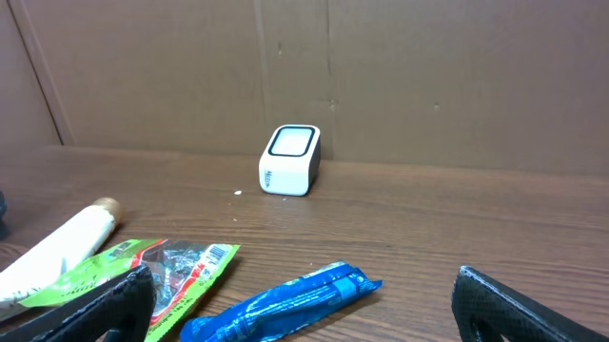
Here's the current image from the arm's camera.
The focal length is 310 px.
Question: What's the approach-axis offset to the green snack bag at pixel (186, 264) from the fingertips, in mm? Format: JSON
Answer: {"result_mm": 199}

